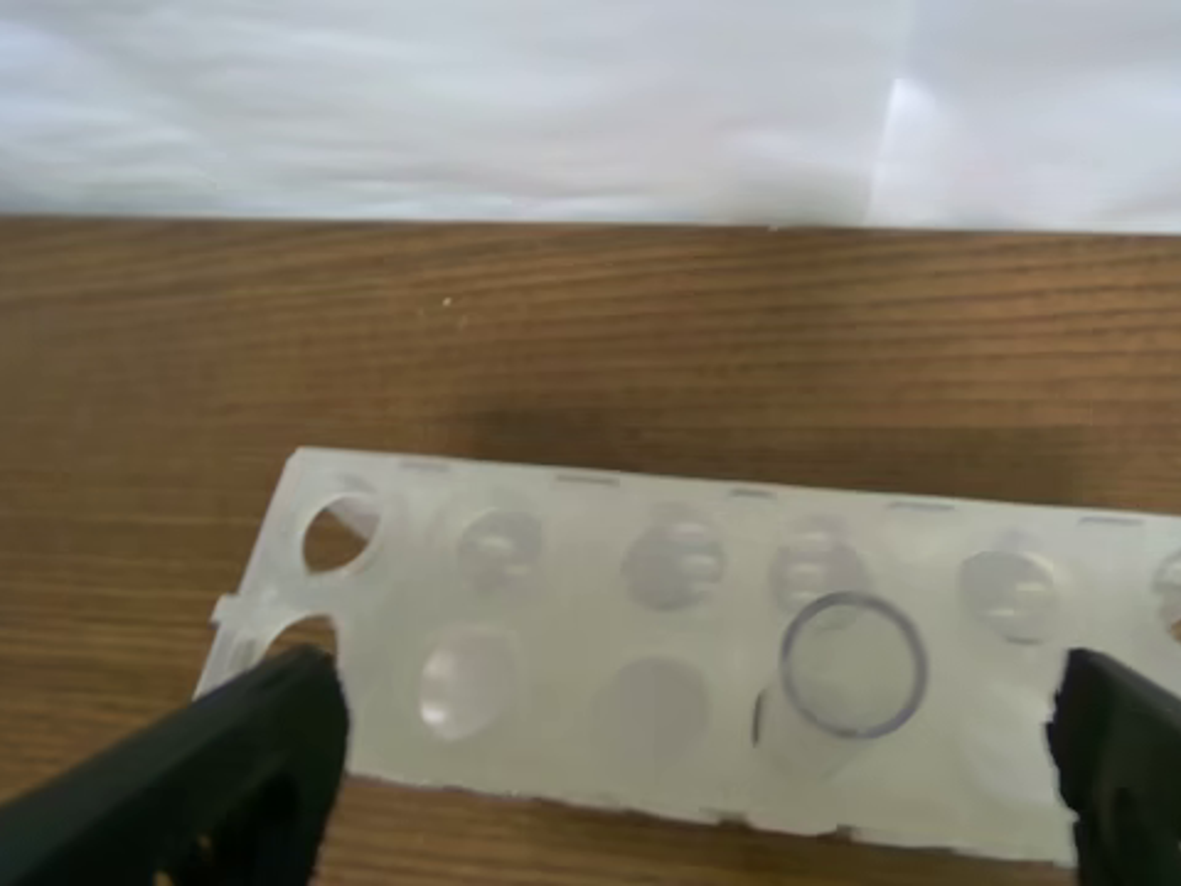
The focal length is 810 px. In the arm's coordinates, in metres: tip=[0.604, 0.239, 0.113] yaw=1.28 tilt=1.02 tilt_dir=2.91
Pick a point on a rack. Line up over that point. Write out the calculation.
Rack: at (653, 650)
Spot straight below the gripper: (715, 748)
Gap right in the picture ≈ -0.010 m
Gap up in the picture ≈ 0.016 m
Picture right, in the arm's axes = (cos(yaw), sin(yaw)) = (cos(1.28), sin(1.28)) = (0.287, 0.958)
Picture up, in the arm's axes = (-sin(yaw), cos(yaw)) = (-0.958, 0.287)
Move = gap right · picture right + gap up · picture up = -0.010 · (0.287, 0.958) + 0.016 · (-0.958, 0.287) = (-0.018, -0.005) m
New position = tip + move = (0.604, 0.239) + (-0.018, -0.005) = (0.586, 0.234) m
Length of the move = √((-0.018)² + (-0.005)²) = 0.019 m
Lined up already (within 0.02 m)? 0.019 < 0.02, so yes
